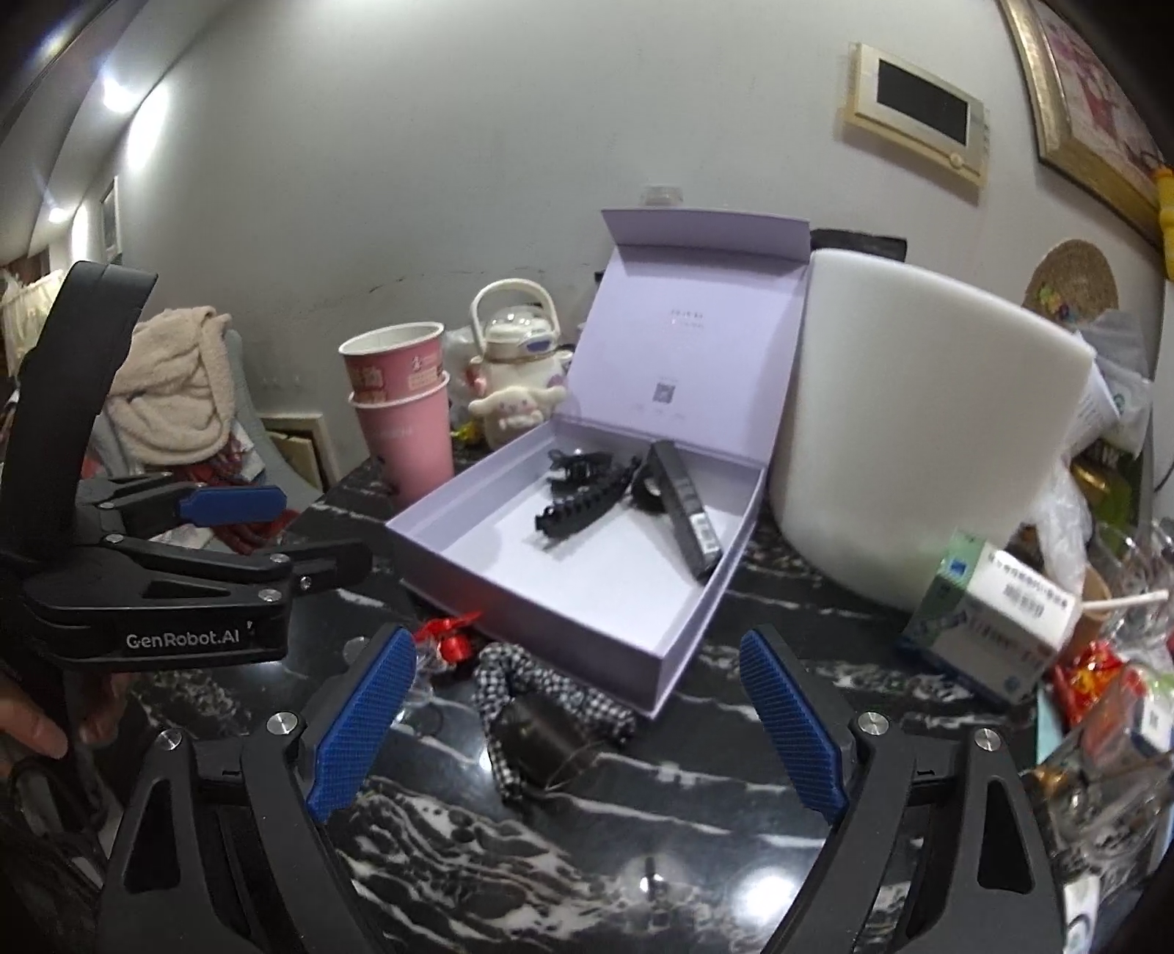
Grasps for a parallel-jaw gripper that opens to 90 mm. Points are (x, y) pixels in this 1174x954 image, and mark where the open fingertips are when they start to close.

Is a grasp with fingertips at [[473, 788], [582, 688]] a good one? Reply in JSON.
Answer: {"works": true}

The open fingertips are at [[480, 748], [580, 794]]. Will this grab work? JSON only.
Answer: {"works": true}

